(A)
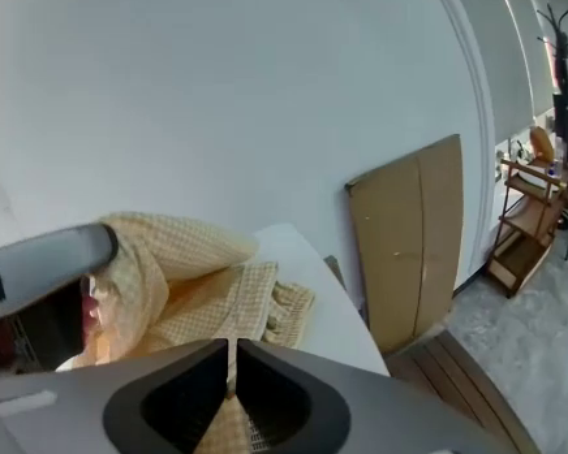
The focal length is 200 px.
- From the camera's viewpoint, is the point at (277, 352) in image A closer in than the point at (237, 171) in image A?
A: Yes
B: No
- A
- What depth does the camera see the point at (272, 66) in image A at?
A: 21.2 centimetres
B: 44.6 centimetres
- B
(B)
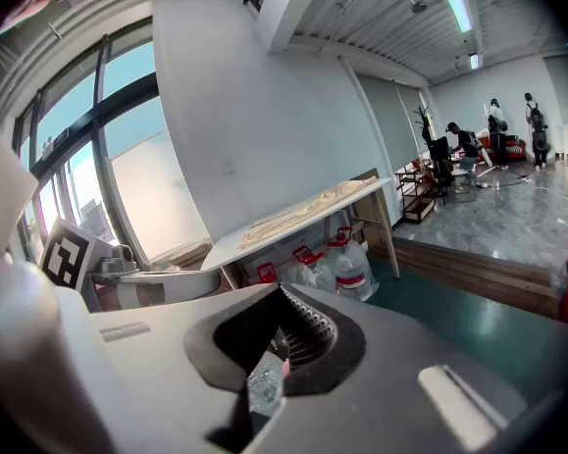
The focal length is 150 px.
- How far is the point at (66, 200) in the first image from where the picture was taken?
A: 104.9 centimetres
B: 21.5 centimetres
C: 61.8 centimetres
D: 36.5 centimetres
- D
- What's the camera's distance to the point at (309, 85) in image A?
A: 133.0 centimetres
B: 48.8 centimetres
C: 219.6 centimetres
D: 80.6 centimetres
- B
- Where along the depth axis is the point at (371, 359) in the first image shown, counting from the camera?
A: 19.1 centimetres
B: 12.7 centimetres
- B
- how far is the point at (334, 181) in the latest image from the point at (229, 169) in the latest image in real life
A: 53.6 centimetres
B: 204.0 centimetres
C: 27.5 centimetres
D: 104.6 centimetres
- D
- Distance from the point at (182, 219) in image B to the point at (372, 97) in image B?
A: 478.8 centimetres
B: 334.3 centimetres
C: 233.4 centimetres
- B
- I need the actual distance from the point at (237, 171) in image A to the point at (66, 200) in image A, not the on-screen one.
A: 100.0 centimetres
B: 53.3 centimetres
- B
